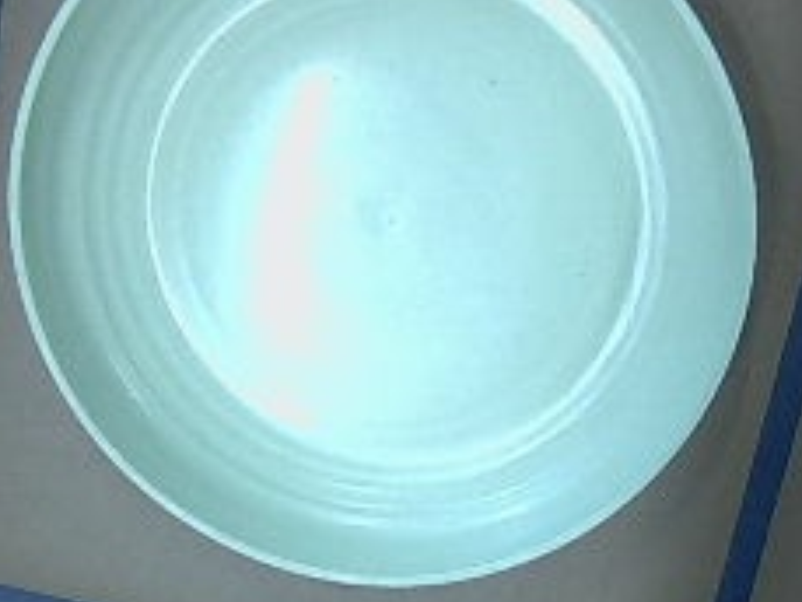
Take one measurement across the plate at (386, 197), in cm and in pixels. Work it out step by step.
Actual size ≈ 19.5 cm
Opposite edges: (12, 210), (754, 210)
Size in pixels = 754 − 12 = 742 px
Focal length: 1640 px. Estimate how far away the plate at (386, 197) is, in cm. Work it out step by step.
Depth = focal length × actual size / size in pixels = 1640 × 19.5 / 742 = 43.1 cm
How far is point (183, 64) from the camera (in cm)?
43.3
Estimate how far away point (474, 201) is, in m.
0.443
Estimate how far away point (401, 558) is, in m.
0.459
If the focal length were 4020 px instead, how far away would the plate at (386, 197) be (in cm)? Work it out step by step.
Depth = focal length × actual size / size in pixels = 4020 × 19.5 / 742 = 105.6 cm
